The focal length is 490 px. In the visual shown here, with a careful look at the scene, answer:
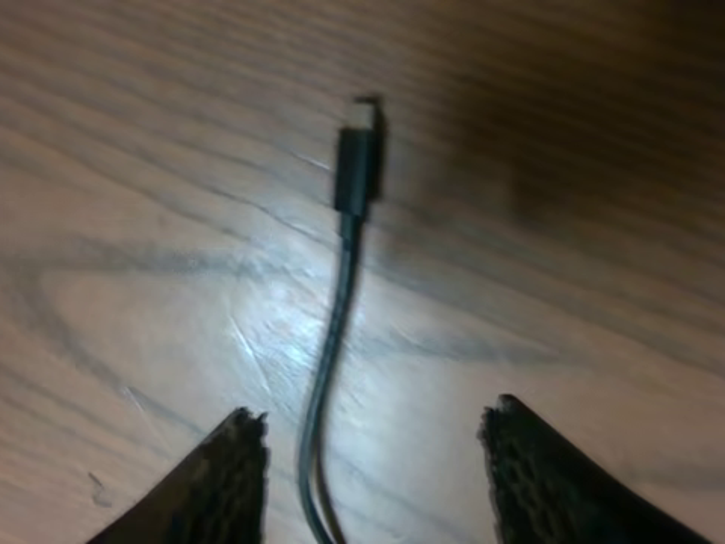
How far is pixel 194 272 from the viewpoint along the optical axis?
15.4 cm

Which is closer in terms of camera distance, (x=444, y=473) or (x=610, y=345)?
(x=610, y=345)

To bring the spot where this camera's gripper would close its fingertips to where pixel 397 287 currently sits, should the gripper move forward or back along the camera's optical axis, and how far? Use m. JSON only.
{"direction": "forward", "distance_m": 0.050}

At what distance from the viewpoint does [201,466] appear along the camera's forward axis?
72 mm

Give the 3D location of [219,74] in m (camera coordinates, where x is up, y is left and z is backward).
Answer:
(0.055, 0.040, -0.135)

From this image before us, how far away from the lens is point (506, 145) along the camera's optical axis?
0.129 m

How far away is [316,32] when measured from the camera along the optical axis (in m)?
0.128

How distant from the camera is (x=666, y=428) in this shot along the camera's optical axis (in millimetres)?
143

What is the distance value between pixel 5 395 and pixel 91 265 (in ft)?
0.227

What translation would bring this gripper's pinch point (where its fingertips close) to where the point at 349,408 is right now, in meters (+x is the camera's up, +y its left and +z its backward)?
(-0.010, 0.004, -0.064)

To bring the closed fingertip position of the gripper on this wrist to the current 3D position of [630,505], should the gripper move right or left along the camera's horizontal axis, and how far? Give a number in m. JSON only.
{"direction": "right", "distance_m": 0.032}

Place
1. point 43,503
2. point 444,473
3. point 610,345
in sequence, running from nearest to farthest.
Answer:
1. point 610,345
2. point 444,473
3. point 43,503

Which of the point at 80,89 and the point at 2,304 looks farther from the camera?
the point at 2,304

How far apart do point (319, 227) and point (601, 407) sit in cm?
9.9

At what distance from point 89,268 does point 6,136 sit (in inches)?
1.87

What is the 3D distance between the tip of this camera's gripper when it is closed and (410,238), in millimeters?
65

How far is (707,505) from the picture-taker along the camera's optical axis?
0.148 meters

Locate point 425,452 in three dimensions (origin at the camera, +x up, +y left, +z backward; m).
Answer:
(-0.058, -0.020, -0.159)

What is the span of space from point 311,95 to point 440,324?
0.244ft

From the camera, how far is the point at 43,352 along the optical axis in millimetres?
173

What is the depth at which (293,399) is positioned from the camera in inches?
6.33

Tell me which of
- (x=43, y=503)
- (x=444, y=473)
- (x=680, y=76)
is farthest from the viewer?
(x=43, y=503)

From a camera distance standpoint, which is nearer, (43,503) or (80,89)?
(80,89)

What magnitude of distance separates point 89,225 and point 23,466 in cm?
10.7

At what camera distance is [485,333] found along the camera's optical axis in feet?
0.473

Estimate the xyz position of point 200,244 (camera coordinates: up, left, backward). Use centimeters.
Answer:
(0.9, 5.0, -15.1)
